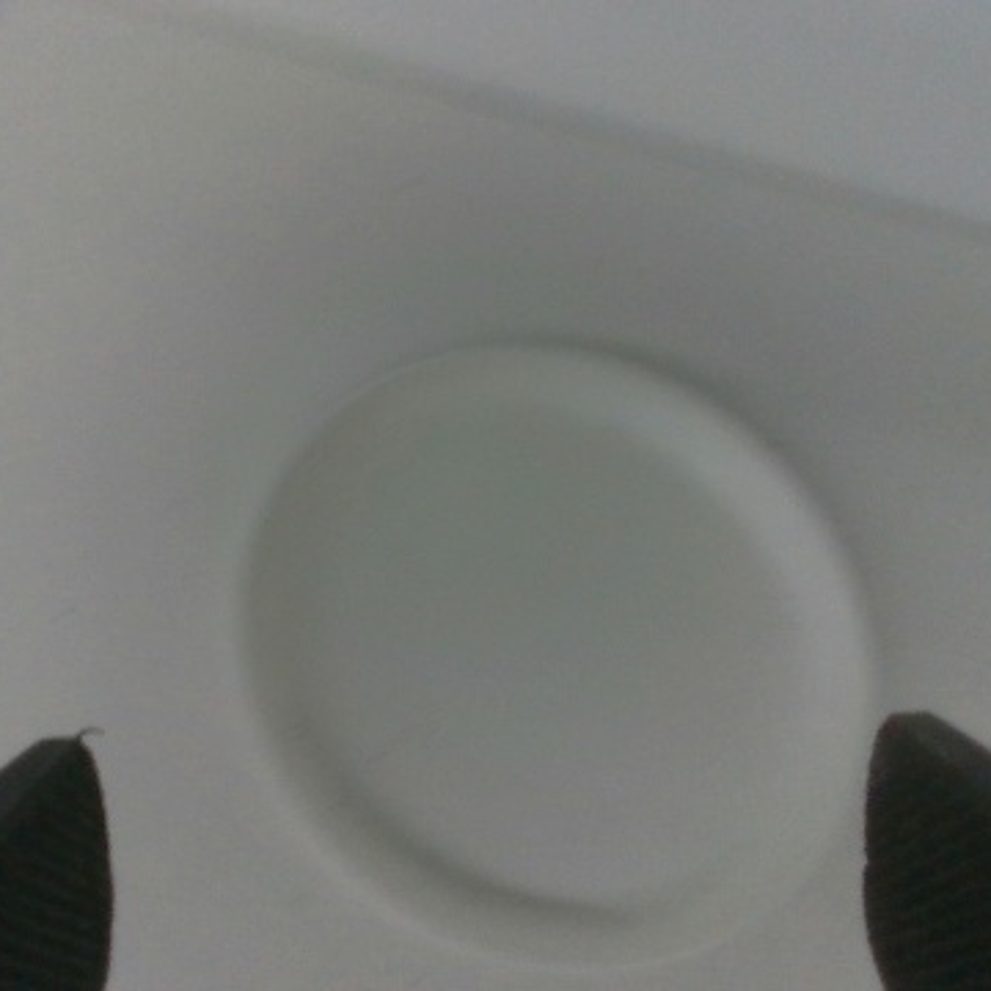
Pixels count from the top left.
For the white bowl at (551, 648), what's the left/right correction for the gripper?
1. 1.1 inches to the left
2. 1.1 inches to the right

2.

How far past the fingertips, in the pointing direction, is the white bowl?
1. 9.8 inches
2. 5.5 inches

1.

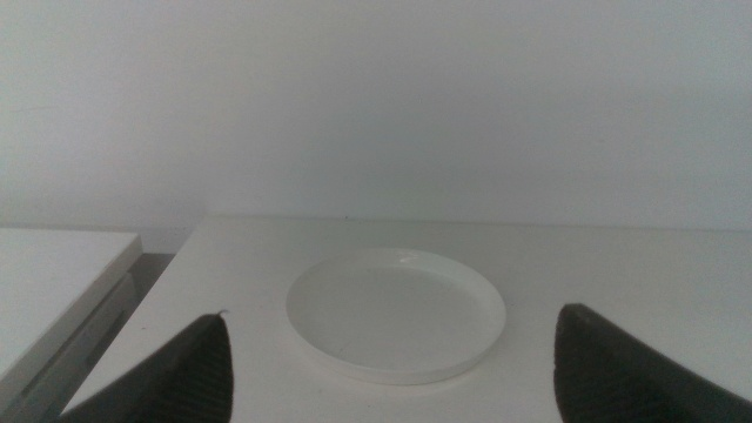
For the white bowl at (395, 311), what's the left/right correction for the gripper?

0.6 inches to the right

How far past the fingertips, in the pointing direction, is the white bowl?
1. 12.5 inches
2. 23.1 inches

1.

